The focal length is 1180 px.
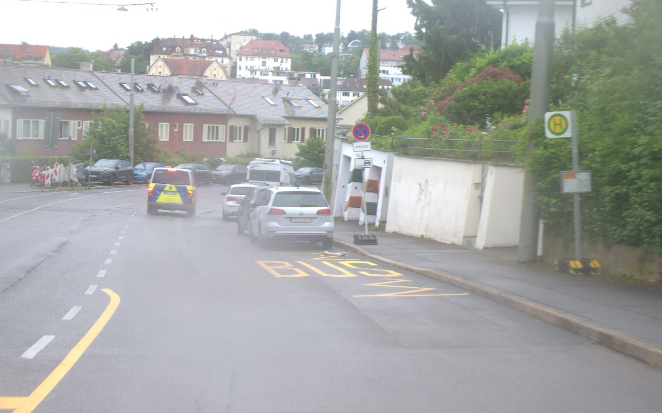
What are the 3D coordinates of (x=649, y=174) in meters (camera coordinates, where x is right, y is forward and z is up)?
(4.44, 16.36, 0.38)

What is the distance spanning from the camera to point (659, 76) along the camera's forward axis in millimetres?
17085

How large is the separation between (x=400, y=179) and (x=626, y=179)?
746 inches

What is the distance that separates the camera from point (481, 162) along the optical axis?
88.3ft

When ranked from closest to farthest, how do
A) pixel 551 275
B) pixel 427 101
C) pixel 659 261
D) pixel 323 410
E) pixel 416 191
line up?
1. pixel 323 410
2. pixel 659 261
3. pixel 551 275
4. pixel 416 191
5. pixel 427 101

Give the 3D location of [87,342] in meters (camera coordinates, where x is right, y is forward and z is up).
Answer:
(-2.39, 11.70, -1.38)

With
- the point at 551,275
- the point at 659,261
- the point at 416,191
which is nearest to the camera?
the point at 659,261

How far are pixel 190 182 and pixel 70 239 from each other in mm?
17679

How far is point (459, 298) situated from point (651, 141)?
3.49m

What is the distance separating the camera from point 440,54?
61713 millimetres

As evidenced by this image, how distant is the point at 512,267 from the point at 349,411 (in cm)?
1278

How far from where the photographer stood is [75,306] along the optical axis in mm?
15002

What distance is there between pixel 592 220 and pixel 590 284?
2340 millimetres

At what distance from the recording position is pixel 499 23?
62.7 meters

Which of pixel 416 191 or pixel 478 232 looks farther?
pixel 416 191

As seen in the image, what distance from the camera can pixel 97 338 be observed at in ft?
39.5

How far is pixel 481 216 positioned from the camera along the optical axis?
2671 cm

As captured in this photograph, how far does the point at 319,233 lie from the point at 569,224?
8045 mm

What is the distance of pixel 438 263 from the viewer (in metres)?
21.8

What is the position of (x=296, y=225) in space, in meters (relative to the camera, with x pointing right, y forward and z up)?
(-0.73, 27.03, -0.52)

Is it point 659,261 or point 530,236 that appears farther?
point 530,236

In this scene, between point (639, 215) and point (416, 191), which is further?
point (416, 191)

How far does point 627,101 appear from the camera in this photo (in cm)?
1682
